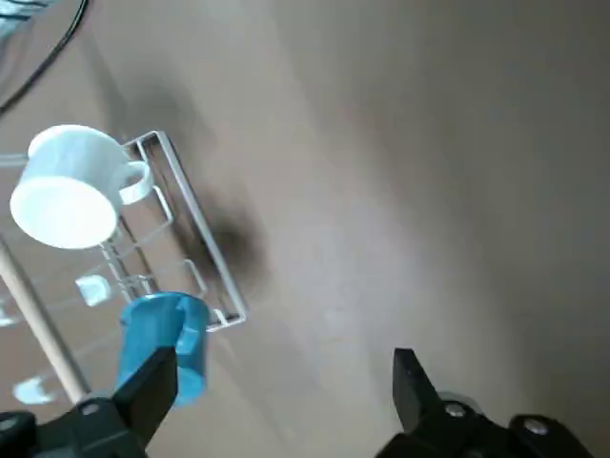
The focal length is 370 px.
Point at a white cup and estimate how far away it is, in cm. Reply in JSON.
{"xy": [71, 193], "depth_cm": 25.5}
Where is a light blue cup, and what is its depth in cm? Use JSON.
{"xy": [157, 320], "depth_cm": 28.9}
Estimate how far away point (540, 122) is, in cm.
33.3
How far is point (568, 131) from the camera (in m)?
0.33
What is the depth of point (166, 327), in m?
0.28
